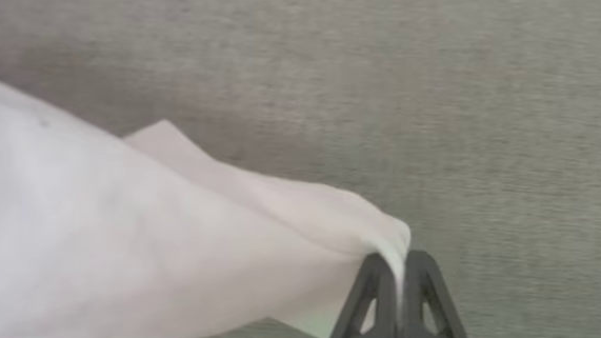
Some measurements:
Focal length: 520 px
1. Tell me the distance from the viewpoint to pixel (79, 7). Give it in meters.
0.197 m.
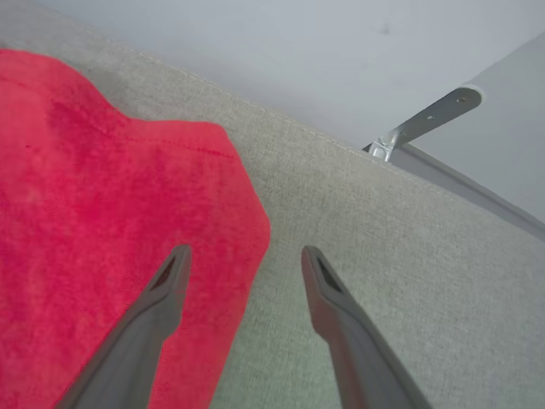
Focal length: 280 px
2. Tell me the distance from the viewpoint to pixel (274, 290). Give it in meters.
0.179 m.
